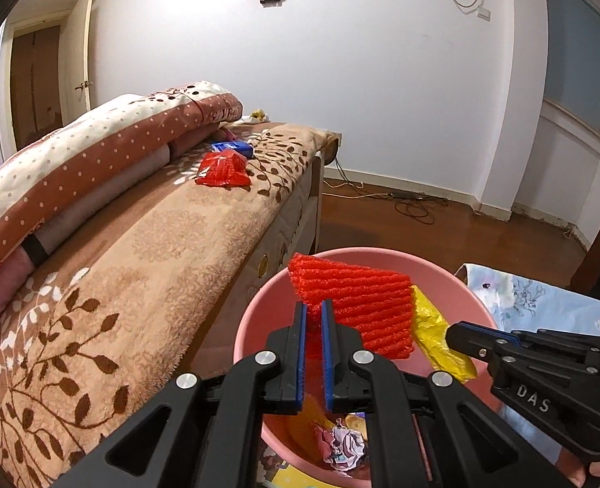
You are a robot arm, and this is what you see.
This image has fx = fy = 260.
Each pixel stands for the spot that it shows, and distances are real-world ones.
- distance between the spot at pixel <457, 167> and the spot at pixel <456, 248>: 63.5 centimetres
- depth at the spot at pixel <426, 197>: 152.4 centimetres
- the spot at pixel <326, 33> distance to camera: 112.9 centimetres
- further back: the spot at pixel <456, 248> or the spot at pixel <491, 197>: the spot at pixel <491, 197>
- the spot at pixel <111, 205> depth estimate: 34.2 centimetres
